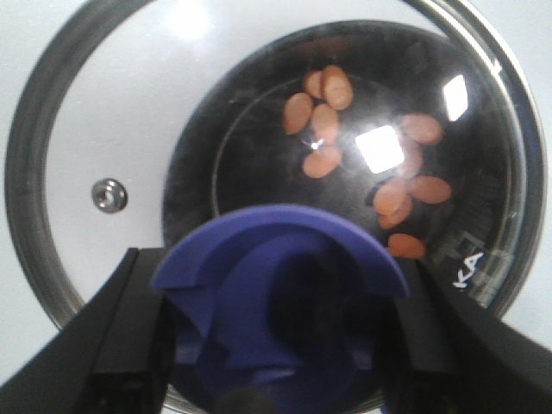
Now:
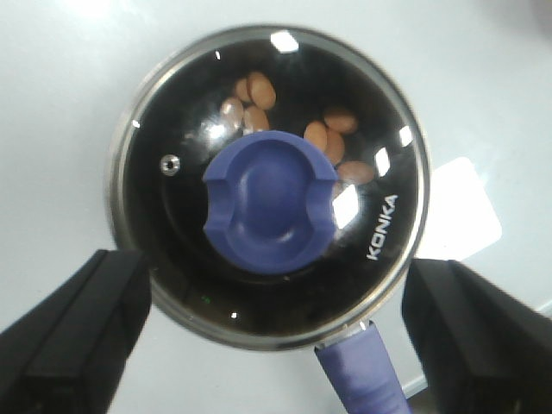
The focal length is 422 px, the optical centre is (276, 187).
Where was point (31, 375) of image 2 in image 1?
on the gripper
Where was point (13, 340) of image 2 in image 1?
on the gripper
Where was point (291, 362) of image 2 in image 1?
hidden
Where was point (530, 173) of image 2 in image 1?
out of view
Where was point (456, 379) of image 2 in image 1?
on the gripper
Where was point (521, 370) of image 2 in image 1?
on the gripper
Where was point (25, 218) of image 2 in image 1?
hidden
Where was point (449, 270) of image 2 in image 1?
on the gripper
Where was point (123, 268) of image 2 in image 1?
on the gripper
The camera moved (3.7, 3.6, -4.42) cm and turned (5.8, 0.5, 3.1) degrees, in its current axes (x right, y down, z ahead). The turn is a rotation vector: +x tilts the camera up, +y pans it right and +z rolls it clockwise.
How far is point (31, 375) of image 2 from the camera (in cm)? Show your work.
Same point in image 1: it moves with the camera, so can't triangulate
Depth by eye ~ 6.5 cm
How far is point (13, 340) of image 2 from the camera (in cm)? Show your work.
Same point in image 1: it moves with the camera, so can't triangulate
Depth by eye ~ 7.2 cm
